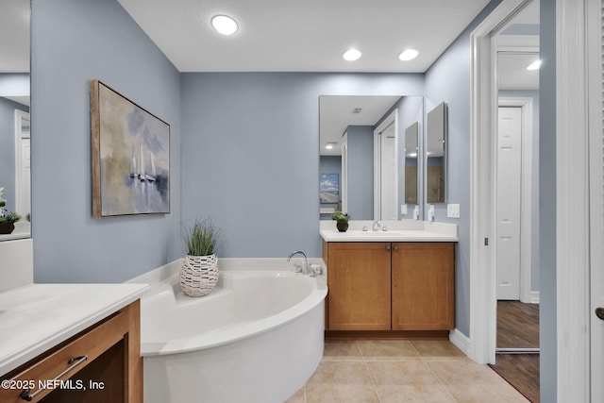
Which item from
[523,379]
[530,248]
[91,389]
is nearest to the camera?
[91,389]

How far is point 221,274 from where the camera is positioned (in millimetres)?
2645

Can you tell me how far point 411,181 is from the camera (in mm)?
2807

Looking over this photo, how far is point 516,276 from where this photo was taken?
3270 mm

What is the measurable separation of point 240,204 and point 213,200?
10.1 inches

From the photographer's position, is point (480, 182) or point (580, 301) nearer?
point (580, 301)

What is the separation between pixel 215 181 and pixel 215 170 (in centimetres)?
11

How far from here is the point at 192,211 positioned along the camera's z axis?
278 cm

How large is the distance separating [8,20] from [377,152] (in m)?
2.58

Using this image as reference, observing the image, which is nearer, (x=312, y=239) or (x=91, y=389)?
(x=91, y=389)

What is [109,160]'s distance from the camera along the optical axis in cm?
173

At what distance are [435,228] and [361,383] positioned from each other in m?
1.43

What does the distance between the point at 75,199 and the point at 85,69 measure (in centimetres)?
71

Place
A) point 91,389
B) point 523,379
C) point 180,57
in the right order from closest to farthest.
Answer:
point 91,389
point 523,379
point 180,57

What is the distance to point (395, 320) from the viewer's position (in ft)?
7.69

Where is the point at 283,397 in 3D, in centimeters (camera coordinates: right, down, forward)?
(-11, 113, 166)

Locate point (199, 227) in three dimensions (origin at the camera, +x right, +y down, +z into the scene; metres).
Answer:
(-0.94, 0.24, 2.66)

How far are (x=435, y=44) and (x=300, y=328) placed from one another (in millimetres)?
2389

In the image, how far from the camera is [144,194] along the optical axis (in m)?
2.12

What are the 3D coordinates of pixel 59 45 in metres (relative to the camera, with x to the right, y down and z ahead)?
(-1.18, -0.76, 1.41)

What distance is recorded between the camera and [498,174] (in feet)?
10.8

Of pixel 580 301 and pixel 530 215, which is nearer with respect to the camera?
pixel 580 301

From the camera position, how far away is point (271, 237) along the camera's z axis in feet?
9.18
